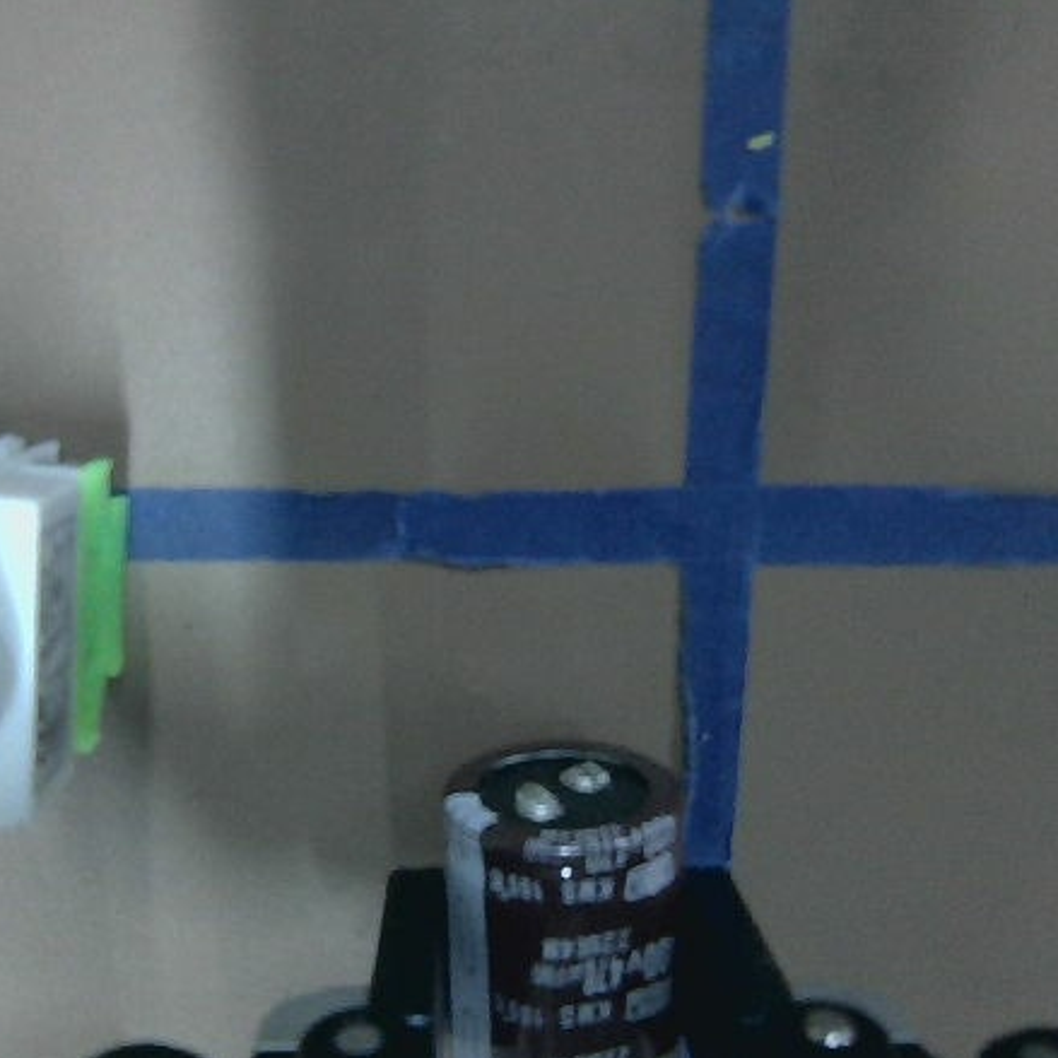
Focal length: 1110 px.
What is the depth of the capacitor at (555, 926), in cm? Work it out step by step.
Physical span: about 2.8 cm
Edge pixels: (450, 926), (677, 928)
Span in the image = sqrt((677 - 450)^2 + (928 - 926)^2) = 227 px
Depth = focal length * physical span / span in the image = 1110 * 2.8 / 227 = 13.7 cm
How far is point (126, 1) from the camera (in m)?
0.132
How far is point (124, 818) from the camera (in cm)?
15.6
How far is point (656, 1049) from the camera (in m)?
0.137
